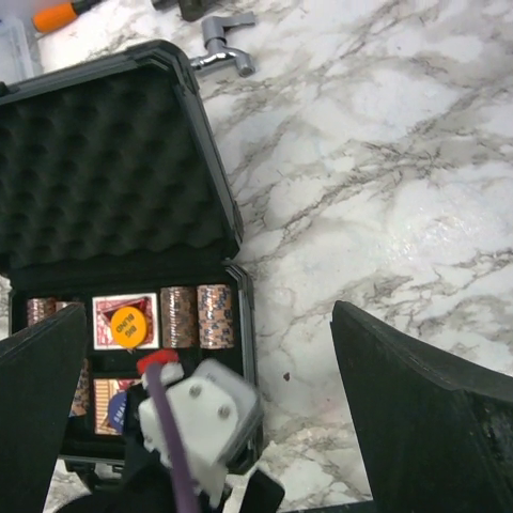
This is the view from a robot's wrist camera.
[request] camera to the blue round token distance pls
Options: 29 cm | 49 cm | 17 cm
[reply] 49 cm
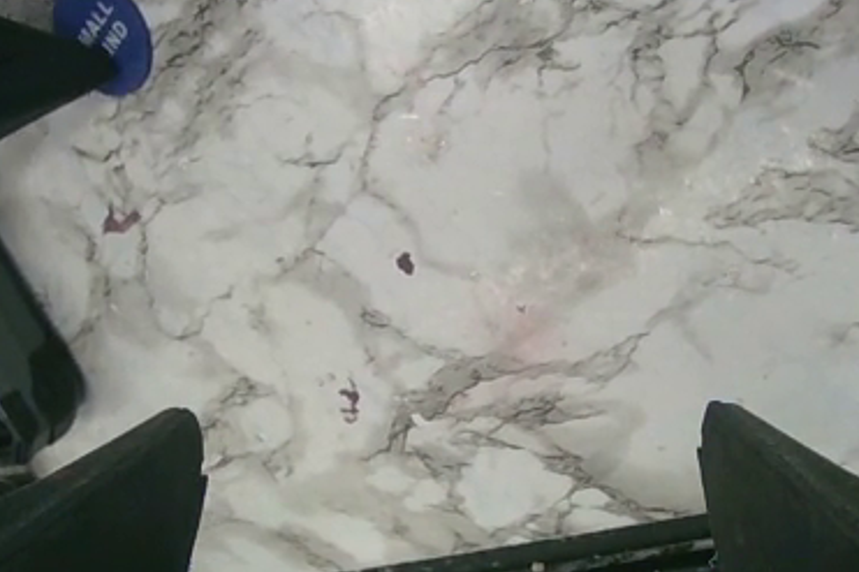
[request] camera to the blue round token distance pls
Options: 19 cm | 36 cm
[reply] 36 cm
